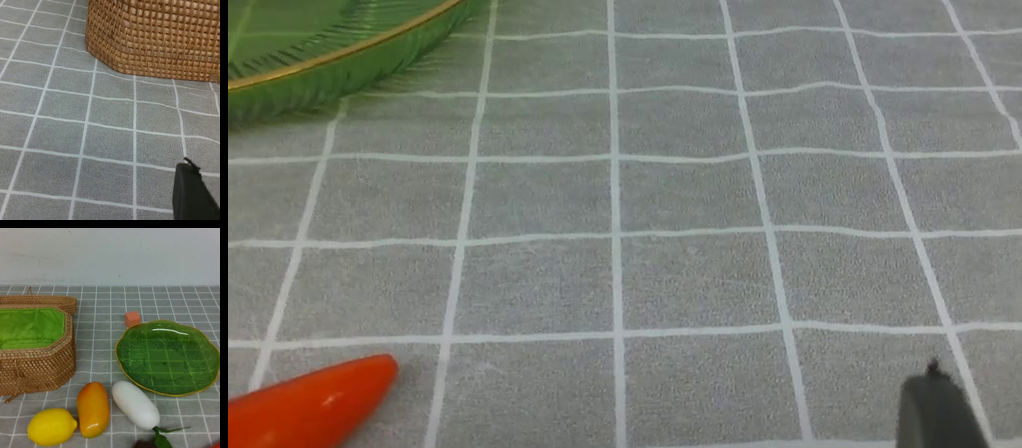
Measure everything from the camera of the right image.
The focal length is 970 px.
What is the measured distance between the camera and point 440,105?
349mm

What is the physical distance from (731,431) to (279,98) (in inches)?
7.15

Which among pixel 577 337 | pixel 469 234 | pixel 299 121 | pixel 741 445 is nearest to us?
pixel 741 445

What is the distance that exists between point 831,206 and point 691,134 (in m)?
0.057

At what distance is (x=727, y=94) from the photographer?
0.354 metres

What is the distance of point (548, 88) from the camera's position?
1.168ft

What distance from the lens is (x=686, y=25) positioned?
38.7cm

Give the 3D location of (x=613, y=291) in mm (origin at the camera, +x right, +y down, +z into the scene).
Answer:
(-3, 20, 284)

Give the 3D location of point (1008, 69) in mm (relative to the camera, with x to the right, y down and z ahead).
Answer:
(146, -59, 365)

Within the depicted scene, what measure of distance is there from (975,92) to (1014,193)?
56mm

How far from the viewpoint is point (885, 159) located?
12.90 inches

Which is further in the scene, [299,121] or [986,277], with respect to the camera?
[299,121]

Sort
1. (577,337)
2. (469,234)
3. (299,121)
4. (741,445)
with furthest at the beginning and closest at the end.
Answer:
(299,121), (469,234), (577,337), (741,445)

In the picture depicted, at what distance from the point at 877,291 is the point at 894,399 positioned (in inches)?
1.53

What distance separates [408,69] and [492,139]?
2.12 inches

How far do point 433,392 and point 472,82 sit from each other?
0.453 ft

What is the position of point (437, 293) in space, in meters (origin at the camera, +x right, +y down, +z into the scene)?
(-0.054, 0.020, 0.285)

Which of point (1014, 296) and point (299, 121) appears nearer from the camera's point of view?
point (1014, 296)

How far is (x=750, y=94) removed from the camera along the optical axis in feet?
1.161

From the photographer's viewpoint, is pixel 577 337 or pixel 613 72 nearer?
pixel 577 337

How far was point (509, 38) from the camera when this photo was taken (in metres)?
0.379

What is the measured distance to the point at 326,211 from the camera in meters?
0.309

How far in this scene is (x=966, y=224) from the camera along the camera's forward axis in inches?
12.00
